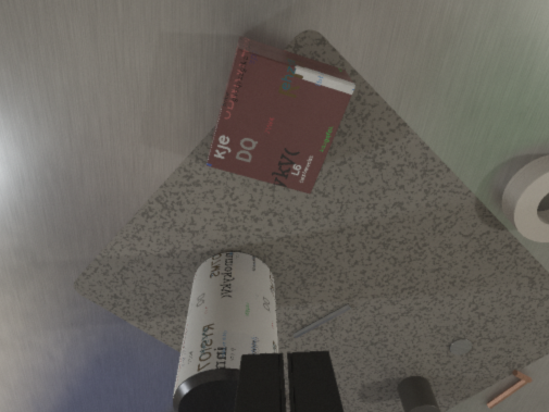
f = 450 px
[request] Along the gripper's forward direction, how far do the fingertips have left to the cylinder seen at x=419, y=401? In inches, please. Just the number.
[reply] 9.3
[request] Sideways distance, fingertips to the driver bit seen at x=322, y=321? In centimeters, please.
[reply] right 4.7
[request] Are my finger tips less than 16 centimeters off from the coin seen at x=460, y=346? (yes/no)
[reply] no
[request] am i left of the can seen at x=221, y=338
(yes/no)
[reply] no
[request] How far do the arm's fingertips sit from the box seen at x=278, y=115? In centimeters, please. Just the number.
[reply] 19.9
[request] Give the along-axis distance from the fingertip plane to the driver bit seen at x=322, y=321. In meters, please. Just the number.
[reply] 0.251
